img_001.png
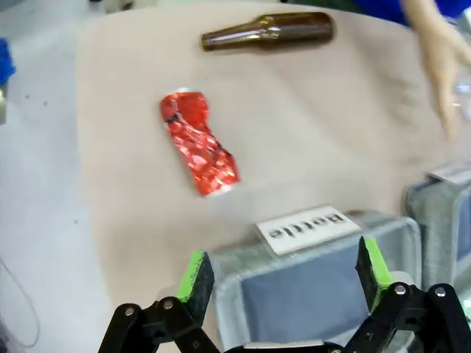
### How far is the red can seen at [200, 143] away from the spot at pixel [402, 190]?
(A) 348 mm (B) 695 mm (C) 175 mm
A

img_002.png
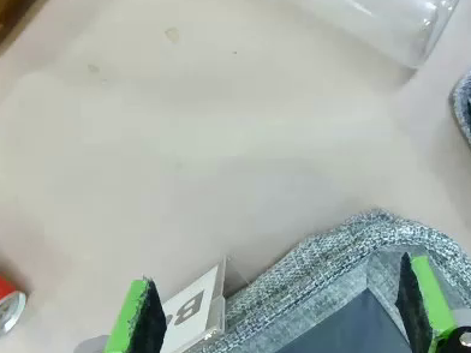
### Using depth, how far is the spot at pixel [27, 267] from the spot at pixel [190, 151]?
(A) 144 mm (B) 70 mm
A

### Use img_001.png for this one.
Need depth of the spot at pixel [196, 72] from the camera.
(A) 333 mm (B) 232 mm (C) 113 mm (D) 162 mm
A

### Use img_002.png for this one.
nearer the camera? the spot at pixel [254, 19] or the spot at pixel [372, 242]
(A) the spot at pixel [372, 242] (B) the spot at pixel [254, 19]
A

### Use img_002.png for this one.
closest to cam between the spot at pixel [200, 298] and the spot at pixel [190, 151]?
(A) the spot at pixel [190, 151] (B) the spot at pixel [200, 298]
B

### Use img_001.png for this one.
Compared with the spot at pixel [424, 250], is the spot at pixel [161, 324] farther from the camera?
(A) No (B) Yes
A

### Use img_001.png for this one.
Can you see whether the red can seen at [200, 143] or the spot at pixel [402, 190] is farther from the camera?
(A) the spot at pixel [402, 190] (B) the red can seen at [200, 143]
A

